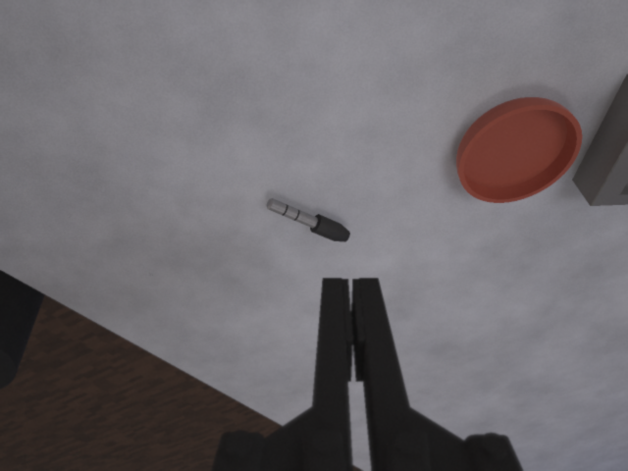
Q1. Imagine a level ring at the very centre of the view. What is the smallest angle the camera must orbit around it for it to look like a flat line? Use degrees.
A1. 44

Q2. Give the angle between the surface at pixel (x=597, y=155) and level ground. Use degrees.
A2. 90

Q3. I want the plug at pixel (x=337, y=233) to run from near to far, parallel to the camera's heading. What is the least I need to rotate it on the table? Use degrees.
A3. 51

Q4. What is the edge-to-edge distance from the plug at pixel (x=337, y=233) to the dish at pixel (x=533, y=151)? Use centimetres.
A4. 6.6

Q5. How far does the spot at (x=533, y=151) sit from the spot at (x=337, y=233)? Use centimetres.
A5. 11.0

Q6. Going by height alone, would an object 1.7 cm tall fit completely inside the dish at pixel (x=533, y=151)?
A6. no

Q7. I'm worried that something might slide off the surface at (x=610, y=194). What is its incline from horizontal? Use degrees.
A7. 0

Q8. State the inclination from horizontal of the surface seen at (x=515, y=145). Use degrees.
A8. 0

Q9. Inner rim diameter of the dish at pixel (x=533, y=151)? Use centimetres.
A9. 5.5

